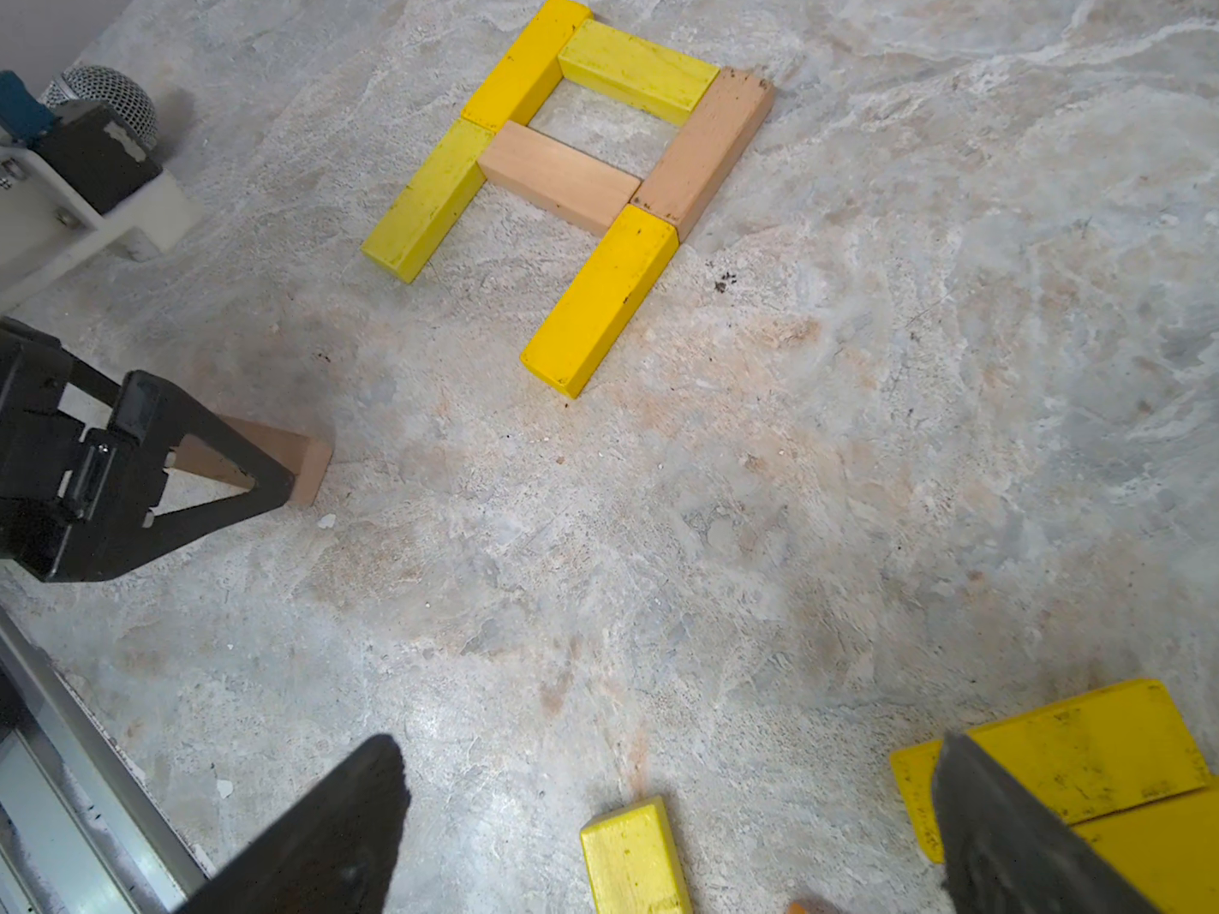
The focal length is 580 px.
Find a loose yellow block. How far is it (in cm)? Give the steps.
Location: (634, 857)
Edges: (589, 877), (677, 854)
Size in the image = √((677 - 589)² + (877 - 854)²) = 91 px
Real size ≈ 3.3 cm
Depth = focal length · real size / size in the image = 580 · 3.3 / 91 = 21.0 cm
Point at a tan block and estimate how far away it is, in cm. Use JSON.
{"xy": [306, 461], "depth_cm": 28.8}
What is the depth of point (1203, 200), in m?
0.250
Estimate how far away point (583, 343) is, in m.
0.268
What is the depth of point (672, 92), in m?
0.304
